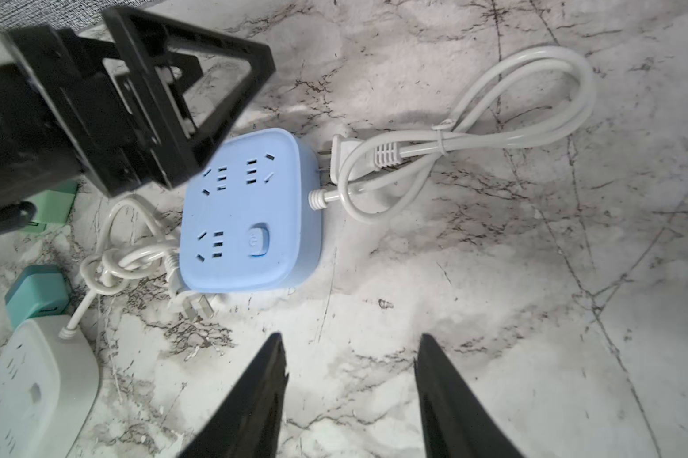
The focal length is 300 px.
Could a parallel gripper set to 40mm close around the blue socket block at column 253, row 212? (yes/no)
no
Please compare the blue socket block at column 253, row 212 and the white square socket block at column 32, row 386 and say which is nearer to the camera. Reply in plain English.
That would be the blue socket block.
